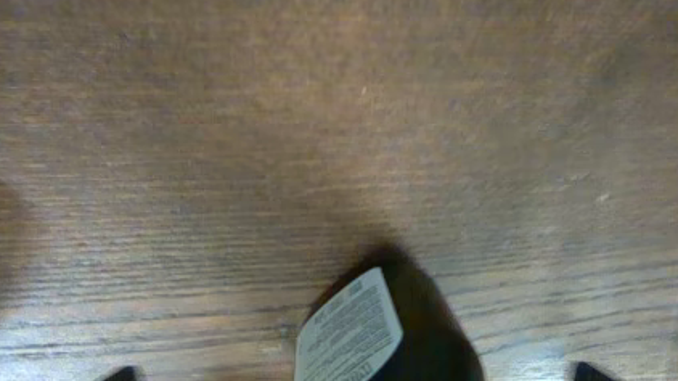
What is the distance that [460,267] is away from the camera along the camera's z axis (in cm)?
17.6

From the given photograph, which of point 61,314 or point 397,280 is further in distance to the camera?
point 61,314

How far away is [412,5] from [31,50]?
0.373 ft

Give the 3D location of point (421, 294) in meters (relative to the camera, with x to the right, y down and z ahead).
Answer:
(0.023, 0.029, 0.143)

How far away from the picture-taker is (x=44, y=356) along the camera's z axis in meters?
0.178

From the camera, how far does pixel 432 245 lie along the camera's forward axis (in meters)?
0.174

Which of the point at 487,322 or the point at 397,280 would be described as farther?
the point at 487,322

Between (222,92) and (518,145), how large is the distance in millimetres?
95

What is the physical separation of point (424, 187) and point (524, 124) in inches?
1.49

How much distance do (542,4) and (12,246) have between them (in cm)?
18.4

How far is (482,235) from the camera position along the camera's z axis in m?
0.174

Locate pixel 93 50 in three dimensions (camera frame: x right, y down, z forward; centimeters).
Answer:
(-7.2, -4.1, 15.8)

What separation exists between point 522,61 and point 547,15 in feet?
0.051

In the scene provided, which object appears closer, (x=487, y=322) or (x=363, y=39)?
(x=363, y=39)

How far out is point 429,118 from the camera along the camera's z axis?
165mm

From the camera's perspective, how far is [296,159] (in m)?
0.167

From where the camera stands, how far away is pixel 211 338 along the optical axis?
0.586 ft

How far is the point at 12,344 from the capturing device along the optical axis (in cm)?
17.7

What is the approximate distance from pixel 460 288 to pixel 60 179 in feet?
0.441

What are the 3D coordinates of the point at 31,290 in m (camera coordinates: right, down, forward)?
(-0.101, 0.033, 0.173)

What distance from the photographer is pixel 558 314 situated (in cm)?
18.1
